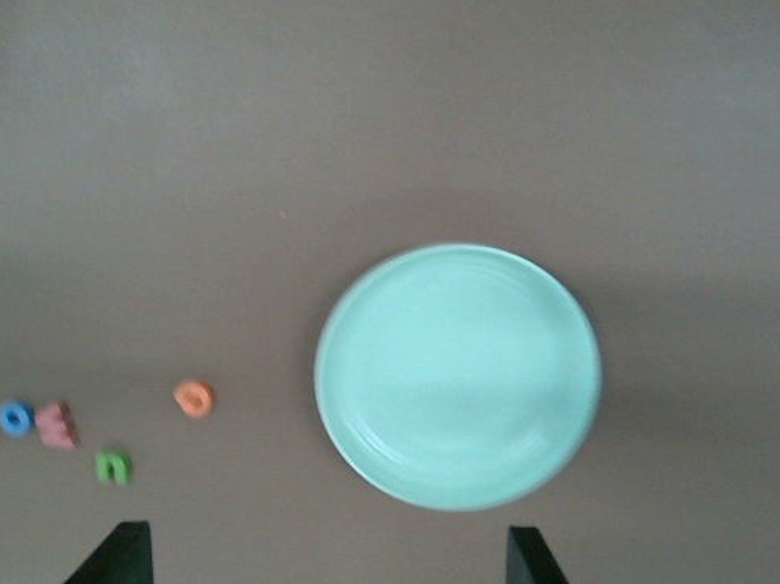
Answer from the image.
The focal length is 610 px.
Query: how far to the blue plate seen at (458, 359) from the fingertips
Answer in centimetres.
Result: 29.2
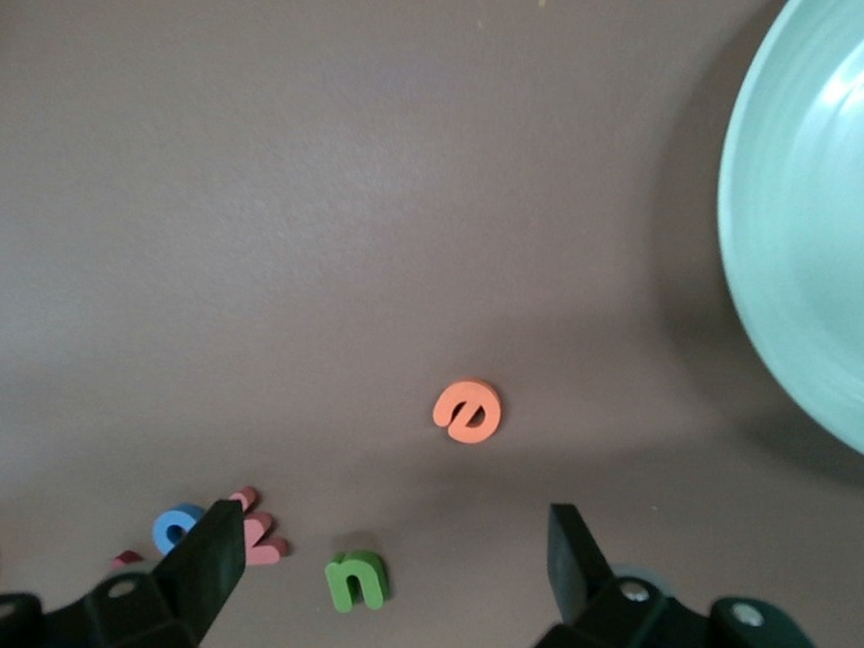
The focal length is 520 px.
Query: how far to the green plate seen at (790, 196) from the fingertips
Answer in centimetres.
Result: 17.2
